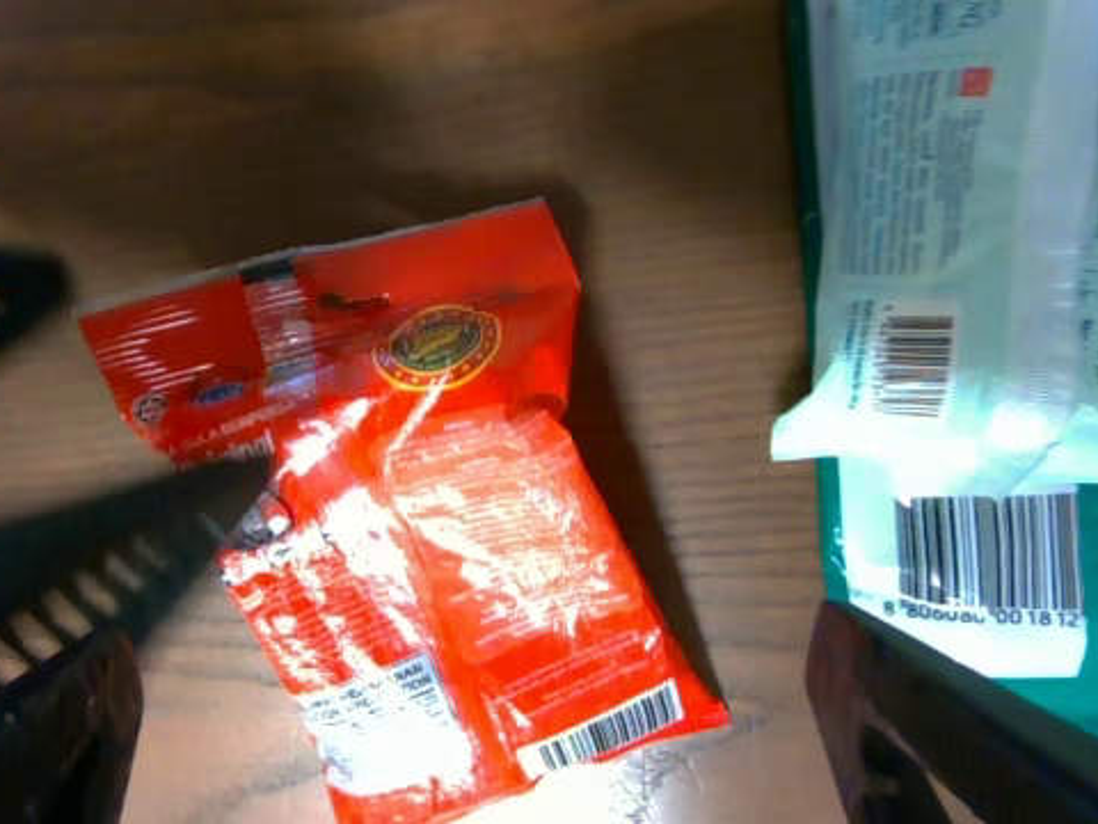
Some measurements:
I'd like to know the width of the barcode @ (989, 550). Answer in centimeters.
Approx. 2.6 centimeters.
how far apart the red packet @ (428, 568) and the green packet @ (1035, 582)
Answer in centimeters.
Approx. 14.2 centimeters.
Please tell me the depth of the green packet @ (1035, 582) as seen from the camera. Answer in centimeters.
Approx. 17.2 centimeters.
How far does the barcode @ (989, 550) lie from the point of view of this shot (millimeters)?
Approx. 173 millimeters.
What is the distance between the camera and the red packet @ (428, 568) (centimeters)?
Approx. 17.5 centimeters.
